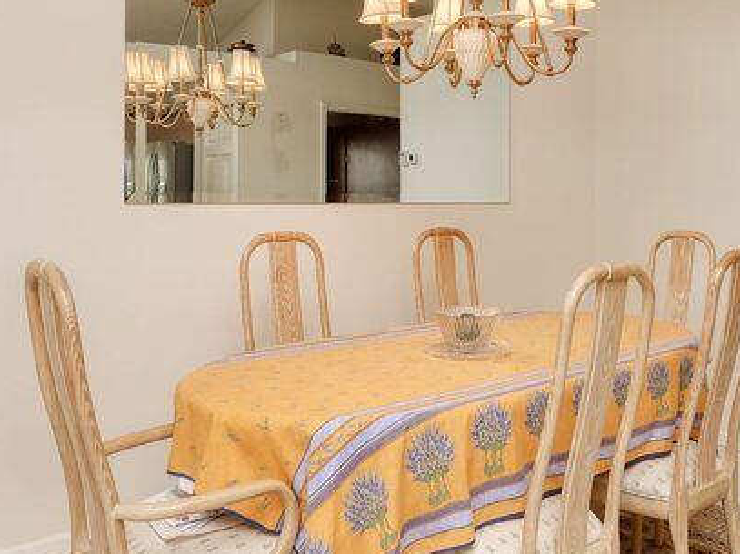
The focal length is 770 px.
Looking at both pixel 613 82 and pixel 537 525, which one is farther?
pixel 613 82

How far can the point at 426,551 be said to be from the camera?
165 cm

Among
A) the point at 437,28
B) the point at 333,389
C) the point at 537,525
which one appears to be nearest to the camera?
the point at 537,525

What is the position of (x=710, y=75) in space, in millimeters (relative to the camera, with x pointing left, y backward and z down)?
(-1700, -3677, -1010)

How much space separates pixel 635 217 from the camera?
4.11m

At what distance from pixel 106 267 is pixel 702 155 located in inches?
111

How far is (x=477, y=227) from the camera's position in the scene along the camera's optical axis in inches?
152

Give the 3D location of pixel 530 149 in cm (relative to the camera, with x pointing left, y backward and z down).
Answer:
(-86, -405, -68)

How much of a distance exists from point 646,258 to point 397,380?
8.59 feet

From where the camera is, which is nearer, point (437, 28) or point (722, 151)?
point (437, 28)

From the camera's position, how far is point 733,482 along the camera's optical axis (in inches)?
83.9

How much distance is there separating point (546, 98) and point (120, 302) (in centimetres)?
246

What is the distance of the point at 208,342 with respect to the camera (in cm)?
304

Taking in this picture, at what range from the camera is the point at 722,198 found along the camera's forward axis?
3653 millimetres

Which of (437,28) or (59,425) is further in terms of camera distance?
(437,28)

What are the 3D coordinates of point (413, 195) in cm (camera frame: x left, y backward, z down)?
(-21, -365, -39)

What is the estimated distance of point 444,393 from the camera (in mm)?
1827

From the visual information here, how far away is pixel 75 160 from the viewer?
271cm

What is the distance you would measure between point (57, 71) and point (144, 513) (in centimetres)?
175

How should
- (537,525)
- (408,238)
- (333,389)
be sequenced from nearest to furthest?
1. (537,525)
2. (333,389)
3. (408,238)

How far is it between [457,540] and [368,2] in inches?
61.2

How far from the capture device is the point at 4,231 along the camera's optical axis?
8.52 feet

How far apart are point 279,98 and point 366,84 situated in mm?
472
